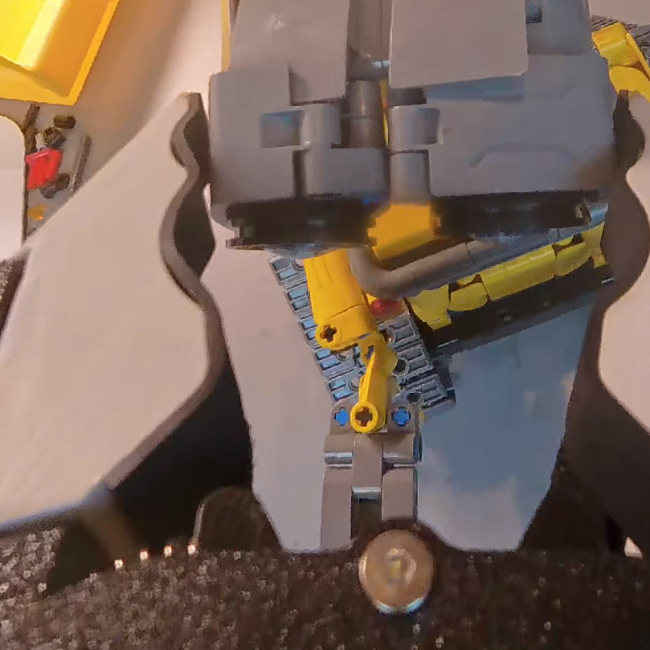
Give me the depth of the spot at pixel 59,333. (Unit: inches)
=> 3.4in
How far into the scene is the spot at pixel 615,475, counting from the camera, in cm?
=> 7.5cm
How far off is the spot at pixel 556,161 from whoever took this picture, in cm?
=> 10.2cm
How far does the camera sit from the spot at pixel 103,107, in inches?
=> 14.1in
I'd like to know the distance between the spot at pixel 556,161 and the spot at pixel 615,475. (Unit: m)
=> 0.052m
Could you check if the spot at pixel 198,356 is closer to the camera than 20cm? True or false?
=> True
